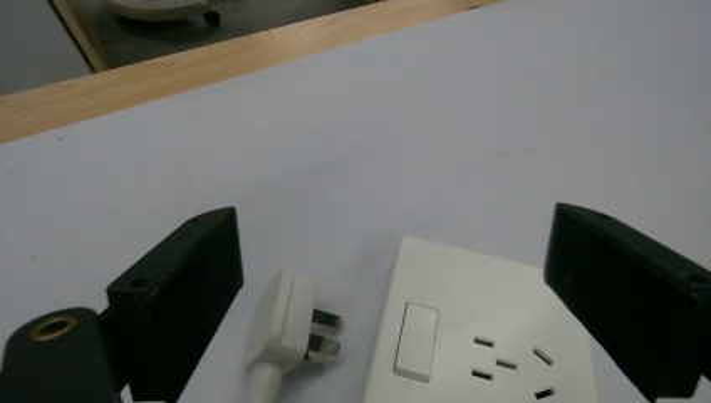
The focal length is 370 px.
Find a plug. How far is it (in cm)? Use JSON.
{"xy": [282, 343], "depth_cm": 13.5}
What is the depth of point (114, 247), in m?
0.195
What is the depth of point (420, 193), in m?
0.225
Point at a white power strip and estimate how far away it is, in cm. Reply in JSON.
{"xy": [485, 341], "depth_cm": 14.7}
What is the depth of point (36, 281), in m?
0.182
